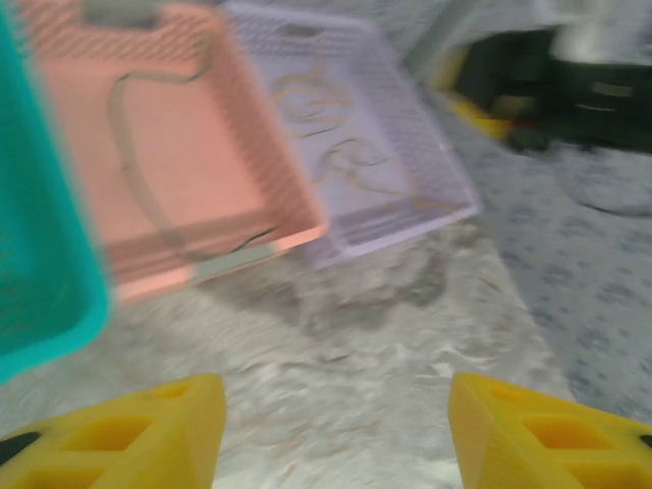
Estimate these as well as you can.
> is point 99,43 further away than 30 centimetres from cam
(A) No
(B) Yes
B
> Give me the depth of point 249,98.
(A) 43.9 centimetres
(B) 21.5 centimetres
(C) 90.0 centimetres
A
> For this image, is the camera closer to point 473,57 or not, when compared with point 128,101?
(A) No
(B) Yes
B
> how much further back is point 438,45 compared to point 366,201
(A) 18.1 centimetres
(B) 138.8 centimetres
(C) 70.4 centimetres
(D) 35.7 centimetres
A
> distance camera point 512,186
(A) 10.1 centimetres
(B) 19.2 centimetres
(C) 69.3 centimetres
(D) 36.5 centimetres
C
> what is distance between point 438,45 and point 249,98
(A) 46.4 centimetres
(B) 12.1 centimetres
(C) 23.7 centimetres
A
